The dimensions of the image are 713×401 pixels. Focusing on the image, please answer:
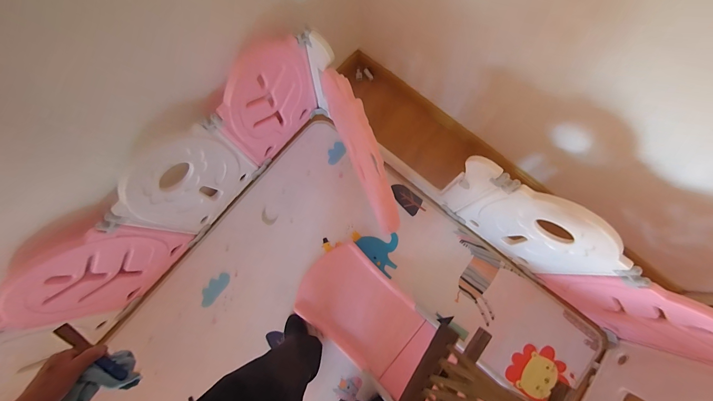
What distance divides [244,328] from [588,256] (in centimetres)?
122.2

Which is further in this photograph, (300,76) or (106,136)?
(300,76)

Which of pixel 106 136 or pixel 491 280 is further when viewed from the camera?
pixel 491 280

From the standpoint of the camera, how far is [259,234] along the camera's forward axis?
4.252ft

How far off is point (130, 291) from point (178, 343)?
0.278 meters

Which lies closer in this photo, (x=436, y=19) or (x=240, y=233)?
(x=436, y=19)

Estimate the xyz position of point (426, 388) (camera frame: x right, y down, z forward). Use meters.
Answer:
(0.120, 0.322, 0.514)

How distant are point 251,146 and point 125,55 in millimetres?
665

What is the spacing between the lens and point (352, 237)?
1.299 meters

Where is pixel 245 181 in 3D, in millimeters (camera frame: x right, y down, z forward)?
(-482, -83, 1298)

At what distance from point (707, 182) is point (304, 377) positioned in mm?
1290

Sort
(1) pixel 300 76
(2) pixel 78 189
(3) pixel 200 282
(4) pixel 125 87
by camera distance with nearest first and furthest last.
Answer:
(4) pixel 125 87, (2) pixel 78 189, (1) pixel 300 76, (3) pixel 200 282

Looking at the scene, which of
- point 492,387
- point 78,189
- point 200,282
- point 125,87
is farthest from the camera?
point 200,282

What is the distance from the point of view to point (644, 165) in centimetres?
94.5

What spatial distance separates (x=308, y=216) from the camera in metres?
1.324

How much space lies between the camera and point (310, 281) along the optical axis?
1.262 meters

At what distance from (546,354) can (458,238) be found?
0.550 meters

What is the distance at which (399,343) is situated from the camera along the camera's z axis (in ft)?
3.875

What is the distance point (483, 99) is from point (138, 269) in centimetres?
143.7

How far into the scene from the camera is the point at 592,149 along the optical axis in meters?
1.037

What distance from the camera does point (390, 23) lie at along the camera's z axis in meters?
1.239

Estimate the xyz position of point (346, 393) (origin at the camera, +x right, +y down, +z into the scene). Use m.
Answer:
(-0.038, 0.757, 1.178)

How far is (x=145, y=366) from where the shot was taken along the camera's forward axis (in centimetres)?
116.3
